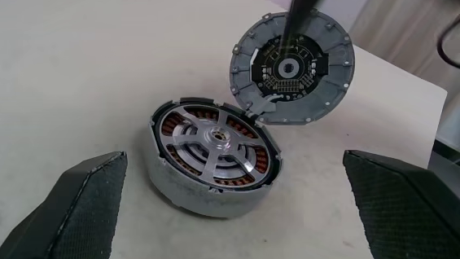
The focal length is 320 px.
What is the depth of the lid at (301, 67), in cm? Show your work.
Physical size ≈ 9.1 cm
Endpoints: (230, 74), (354, 62)
Size in pixels = √((354 − 230)² + (74 − 62)²) = 125 px
Depth = focal length × physical size ÷ size in pixels = 320 × 9.1 ÷ 125 = 23.3 cm
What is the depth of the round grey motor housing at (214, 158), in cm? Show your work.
Physical size ≈ 8.7 cm
Endpoints: (149, 137), (274, 179)
Size in pixels = √((274 − 149)² + (179 − 137)²) = 132 px
Depth = focal length × physical size ÷ size in pixels = 320 × 8.7 ÷ 132 = 21.1 cm
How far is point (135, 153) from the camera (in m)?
0.231
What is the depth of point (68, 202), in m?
0.067
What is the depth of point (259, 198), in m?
0.211
